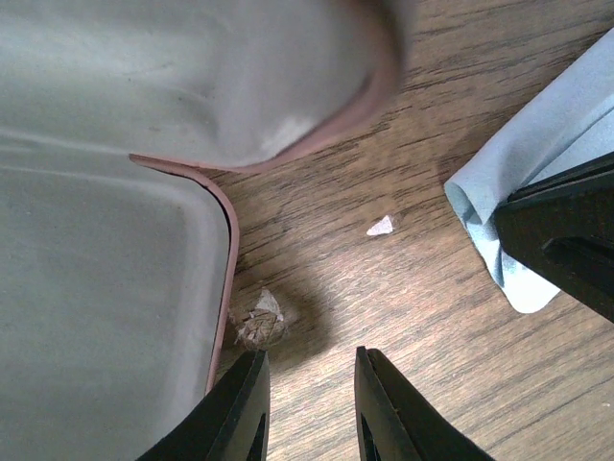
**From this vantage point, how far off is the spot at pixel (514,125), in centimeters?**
Looks like 10.7 centimeters.

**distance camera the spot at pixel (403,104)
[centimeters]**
The depth is 10.0 centimeters.

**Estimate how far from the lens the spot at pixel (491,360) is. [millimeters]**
Roughly 126 millimeters from the viewpoint.

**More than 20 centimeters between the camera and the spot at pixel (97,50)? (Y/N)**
N

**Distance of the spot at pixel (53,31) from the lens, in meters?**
0.075 meters.

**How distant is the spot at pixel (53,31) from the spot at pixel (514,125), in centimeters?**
Estimated: 11.5 centimeters.

